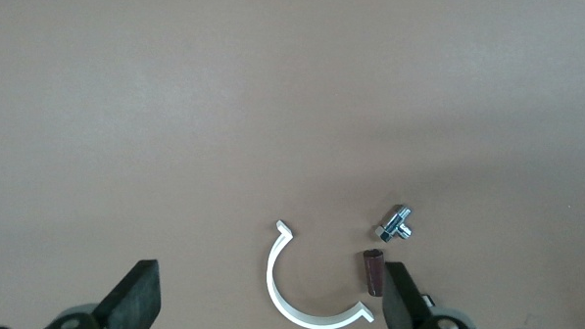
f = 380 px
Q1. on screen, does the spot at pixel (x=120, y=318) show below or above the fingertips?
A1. Below.

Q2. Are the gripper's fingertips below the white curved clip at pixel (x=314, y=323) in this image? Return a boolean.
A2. False.

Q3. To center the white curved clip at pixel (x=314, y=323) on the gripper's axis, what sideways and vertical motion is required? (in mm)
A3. Right: 38 millimeters, down: 244 millimeters.

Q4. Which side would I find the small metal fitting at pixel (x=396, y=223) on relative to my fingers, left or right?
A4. Right.

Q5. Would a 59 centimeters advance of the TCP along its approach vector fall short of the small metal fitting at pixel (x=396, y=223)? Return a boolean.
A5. False

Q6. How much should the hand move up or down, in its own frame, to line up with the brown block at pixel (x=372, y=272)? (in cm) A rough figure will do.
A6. Down: 16 centimeters.

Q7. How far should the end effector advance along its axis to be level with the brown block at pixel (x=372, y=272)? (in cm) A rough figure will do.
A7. Approx. 37 centimeters.

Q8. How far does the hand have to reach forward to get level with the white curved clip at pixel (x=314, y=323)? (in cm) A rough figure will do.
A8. Approx. 37 centimeters.

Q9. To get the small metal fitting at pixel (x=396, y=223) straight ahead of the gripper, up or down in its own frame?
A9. Down.

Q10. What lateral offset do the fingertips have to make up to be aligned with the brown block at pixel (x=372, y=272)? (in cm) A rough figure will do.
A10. Right: 12 centimeters.

